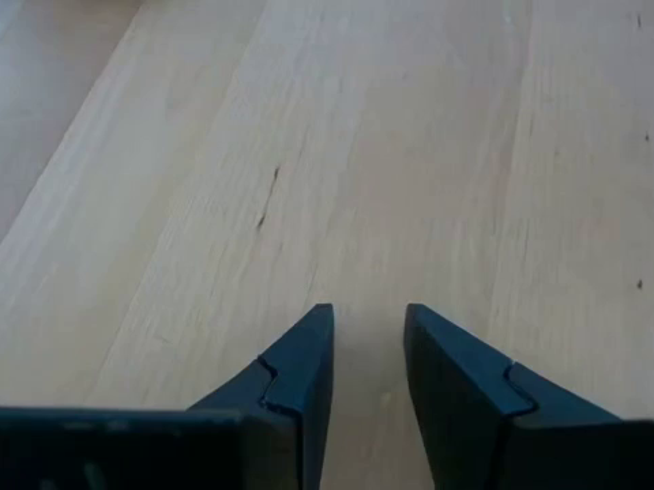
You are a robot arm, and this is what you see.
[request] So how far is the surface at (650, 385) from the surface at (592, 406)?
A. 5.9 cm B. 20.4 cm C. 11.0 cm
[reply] A
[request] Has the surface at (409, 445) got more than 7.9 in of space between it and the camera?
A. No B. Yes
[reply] A
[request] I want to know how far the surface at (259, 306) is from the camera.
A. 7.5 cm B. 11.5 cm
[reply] B
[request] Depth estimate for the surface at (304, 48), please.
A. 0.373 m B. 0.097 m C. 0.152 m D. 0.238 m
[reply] C
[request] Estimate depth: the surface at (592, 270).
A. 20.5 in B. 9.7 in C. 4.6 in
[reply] C
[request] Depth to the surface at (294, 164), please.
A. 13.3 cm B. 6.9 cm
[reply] A
